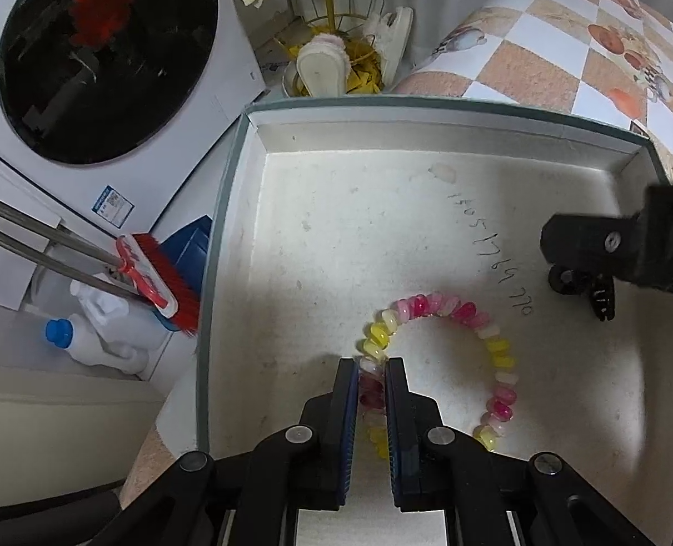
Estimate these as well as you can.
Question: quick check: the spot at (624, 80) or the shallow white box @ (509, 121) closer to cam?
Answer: shallow white box @ (509, 121)

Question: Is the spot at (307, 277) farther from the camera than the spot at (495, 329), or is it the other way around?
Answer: spot at (307, 277)

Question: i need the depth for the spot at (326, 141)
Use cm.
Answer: 15.8

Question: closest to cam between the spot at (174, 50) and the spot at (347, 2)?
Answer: spot at (174, 50)

